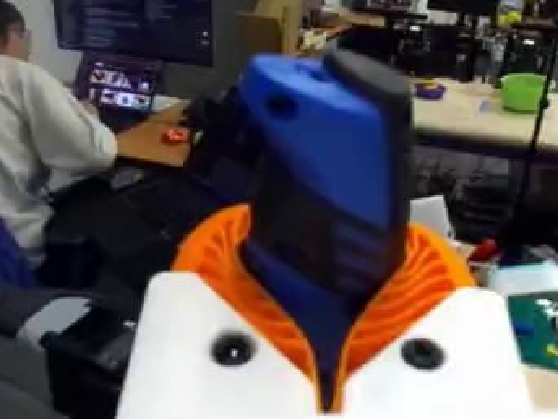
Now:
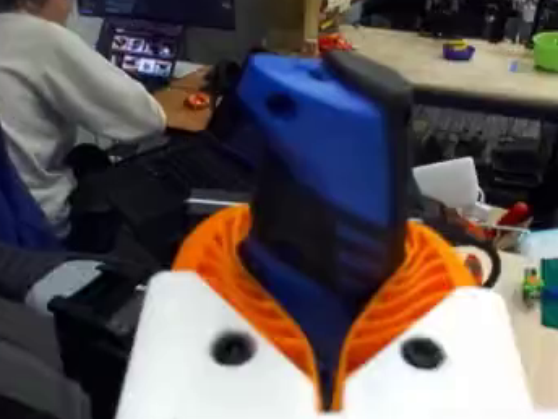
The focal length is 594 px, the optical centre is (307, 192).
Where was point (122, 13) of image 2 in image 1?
[102, 48]
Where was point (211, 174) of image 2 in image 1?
[190, 208]
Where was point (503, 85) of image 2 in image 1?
[473, 123]
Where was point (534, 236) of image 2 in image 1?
[502, 272]
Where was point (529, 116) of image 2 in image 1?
[498, 153]
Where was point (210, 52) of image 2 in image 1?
[188, 88]
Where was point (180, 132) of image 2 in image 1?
[157, 167]
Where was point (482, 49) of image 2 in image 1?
[453, 88]
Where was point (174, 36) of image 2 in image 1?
[153, 71]
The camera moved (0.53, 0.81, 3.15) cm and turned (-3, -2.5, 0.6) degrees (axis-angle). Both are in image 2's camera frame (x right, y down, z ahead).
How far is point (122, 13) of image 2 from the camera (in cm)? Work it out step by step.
In image 1: (102, 48)
Lens distortion: small
With the camera's turn undone = (102, 48) rotated by (3, 2.5, -0.6) degrees = (126, 19)
Shift in y = 19 - 13 = 6 px, too small to triangulate
Depth ~ 198.8 cm
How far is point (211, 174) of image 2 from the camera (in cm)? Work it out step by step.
In image 1: (190, 208)
Lens distortion: small
With the camera's turn undone = (190, 208) rotated by (3, 2.5, -0.6) degrees = (217, 178)
Shift in x = 217 - 211 = 6 px, too small to triangulate
Depth ~ 109.0 cm
